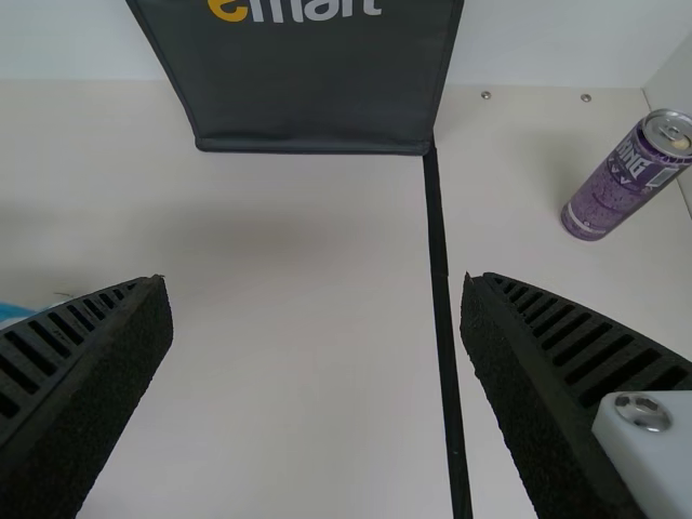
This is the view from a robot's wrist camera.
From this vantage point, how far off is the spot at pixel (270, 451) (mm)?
394mm
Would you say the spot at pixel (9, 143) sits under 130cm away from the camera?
yes
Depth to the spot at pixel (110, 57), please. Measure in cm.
56cm
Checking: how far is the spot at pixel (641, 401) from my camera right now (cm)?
6cm
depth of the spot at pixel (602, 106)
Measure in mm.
583mm
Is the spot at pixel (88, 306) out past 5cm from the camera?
yes
